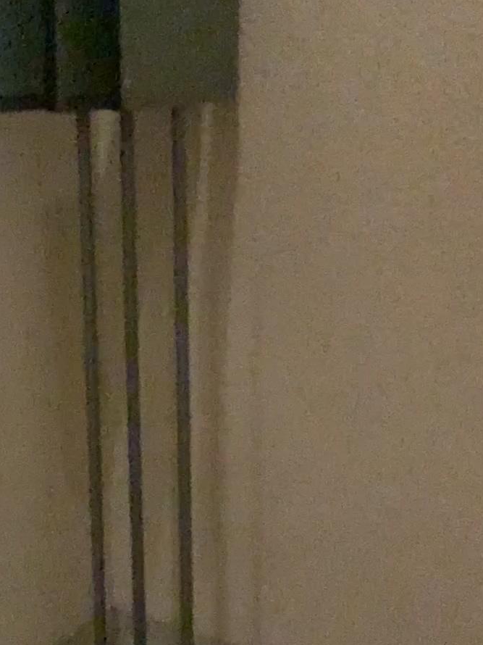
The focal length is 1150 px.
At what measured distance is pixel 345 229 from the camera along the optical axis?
6.63 feet

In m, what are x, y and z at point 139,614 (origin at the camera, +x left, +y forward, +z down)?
(0.21, 2.38, 0.61)

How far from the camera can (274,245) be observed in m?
2.09

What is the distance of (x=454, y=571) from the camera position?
205cm

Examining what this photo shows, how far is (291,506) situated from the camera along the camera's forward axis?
2189 millimetres

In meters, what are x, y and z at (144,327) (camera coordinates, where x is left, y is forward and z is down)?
(0.19, 2.22, 0.01)

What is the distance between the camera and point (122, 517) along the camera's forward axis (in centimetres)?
231

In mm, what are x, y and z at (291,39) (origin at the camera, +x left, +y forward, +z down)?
(-84, 1997, -483)

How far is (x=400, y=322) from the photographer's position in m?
2.01

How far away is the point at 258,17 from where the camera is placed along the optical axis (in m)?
2.01

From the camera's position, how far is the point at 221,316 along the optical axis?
2.17 meters

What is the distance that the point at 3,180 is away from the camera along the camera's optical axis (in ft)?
6.62
